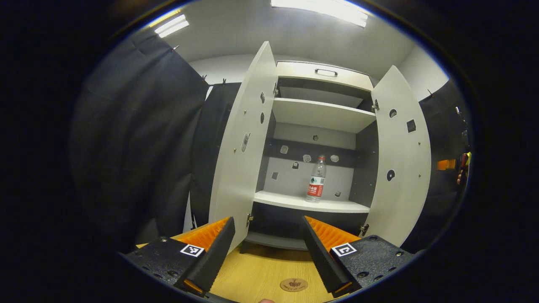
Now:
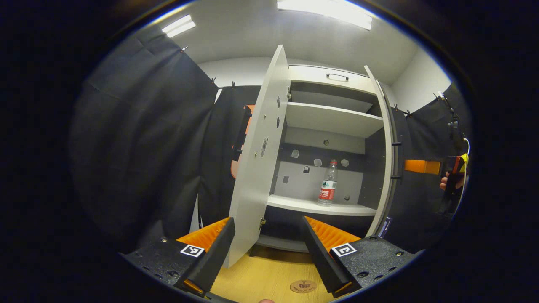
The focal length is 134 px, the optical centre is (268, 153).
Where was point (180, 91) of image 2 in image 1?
[171, 90]
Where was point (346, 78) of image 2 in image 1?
[335, 73]
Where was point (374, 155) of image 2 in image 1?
[365, 150]
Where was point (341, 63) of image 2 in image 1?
[334, 59]
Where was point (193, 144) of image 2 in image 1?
[183, 141]
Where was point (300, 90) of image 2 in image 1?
[289, 86]
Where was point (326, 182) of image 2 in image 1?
[314, 178]
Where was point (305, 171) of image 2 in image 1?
[294, 166]
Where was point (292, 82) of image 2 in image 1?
[280, 78]
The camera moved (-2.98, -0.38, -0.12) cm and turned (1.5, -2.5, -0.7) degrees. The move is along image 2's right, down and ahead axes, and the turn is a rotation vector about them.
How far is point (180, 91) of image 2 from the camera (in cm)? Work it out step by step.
Match in image 1: (171, 90)
Lens distortion: too large to triangulate
Depth: about 65.1 cm
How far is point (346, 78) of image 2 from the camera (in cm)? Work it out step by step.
Match in image 1: (335, 73)
Lens distortion: too large to triangulate
Depth: about 46.7 cm
